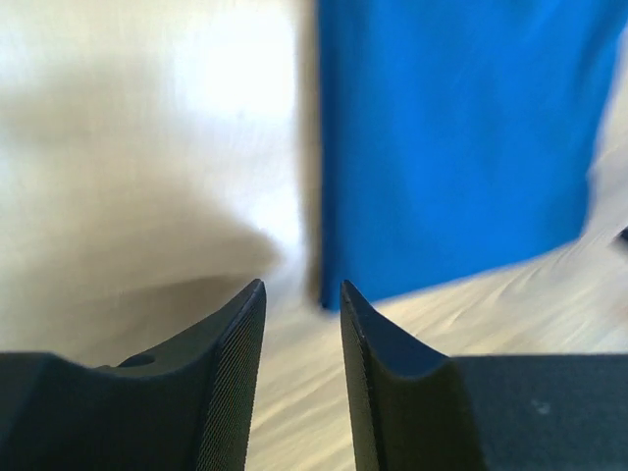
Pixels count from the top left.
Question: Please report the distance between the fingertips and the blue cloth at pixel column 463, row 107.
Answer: 123 mm

